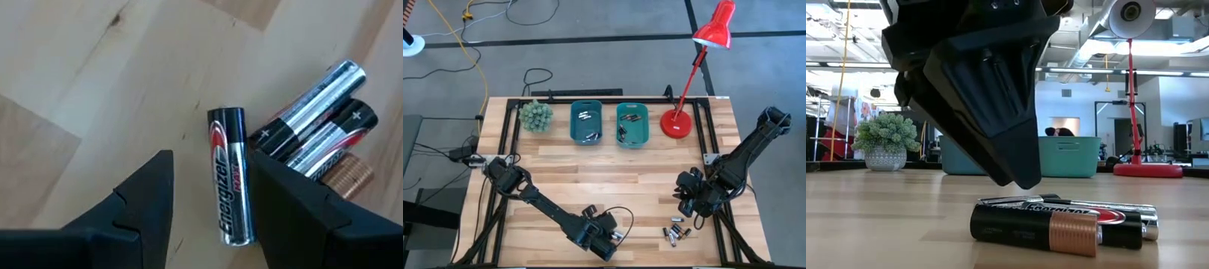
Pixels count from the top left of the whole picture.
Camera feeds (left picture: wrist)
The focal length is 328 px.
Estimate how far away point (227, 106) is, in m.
0.132
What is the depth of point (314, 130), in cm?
12.0
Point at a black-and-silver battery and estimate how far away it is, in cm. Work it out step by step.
Position in the image: (229, 175)
Opposite edges: (225, 109), (237, 246)
Apparent size = sqrt((237 - 225)^2 + (246 - 109)^2) = 138 px
True size ≈ 4.8 cm
Depth = focal length * true size / apparent size = 328 * 4.8 / 138 = 11.4 cm
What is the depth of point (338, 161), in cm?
12.0
